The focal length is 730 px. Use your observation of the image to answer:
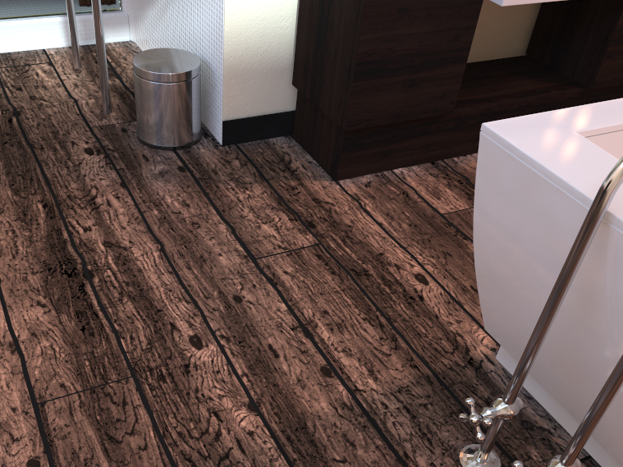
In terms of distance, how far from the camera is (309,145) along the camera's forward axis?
2482 millimetres

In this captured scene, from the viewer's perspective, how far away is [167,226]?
2086 millimetres

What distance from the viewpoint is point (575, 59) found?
267cm

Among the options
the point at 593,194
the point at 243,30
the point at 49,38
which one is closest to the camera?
the point at 593,194

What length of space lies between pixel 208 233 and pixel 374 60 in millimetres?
690

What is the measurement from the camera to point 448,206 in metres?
2.31

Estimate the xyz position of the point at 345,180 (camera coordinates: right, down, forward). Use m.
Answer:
(0.11, -0.17, 2.38)

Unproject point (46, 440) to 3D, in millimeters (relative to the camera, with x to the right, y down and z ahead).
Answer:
(-539, 420, 1476)

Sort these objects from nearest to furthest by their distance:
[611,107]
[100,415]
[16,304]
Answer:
[611,107], [100,415], [16,304]

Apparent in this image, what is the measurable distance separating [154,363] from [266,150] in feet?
3.40

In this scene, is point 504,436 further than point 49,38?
No

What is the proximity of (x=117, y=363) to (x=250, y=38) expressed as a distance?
114 cm

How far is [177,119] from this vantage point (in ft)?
7.78

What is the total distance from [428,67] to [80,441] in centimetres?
144

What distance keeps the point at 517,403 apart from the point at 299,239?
0.88 m

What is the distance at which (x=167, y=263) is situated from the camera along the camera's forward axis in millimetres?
1952

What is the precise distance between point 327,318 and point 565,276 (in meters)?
0.79

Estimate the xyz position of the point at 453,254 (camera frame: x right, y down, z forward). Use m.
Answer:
(0.41, 0.06, 2.10)

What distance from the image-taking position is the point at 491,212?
1372 millimetres

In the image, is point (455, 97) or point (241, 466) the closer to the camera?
point (241, 466)

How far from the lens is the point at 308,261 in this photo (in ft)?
6.61

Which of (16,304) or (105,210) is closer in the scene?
(16,304)

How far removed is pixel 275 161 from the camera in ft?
8.01
